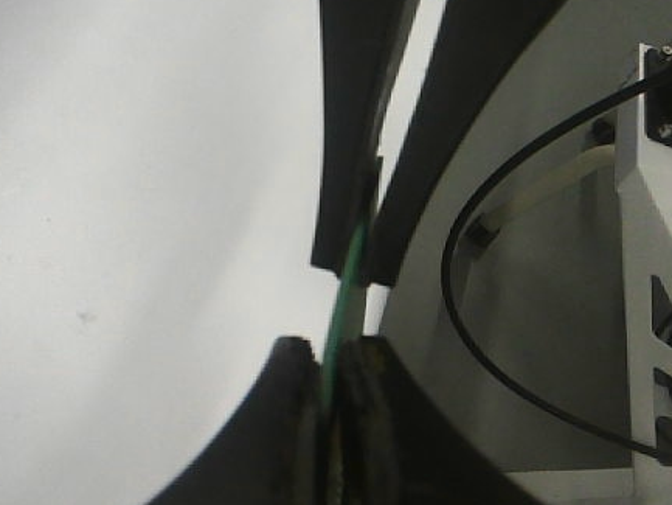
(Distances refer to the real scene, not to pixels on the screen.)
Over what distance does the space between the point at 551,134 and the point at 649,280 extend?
0.389ft

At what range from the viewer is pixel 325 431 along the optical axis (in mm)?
110

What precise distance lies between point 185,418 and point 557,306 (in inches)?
44.43

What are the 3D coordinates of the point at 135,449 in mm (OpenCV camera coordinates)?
(-71, 70, 274)

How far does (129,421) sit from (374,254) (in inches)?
6.82

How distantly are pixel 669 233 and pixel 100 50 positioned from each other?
0.31m

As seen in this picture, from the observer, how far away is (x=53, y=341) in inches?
11.20

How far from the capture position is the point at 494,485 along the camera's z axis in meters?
0.08

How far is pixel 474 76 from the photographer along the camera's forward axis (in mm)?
125

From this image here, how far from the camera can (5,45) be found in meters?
0.35

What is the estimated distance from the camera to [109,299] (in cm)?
29.9

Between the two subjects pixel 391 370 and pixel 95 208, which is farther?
pixel 95 208

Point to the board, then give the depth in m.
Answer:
[349,286], 0.129 m

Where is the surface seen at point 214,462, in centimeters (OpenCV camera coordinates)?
(-1.3, 2.3, 8.5)

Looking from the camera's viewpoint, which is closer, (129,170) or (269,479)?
(269,479)

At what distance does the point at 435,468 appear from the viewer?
83 mm

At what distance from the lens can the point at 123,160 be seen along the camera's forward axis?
33.4 centimetres

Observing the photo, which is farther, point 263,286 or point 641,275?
point 641,275
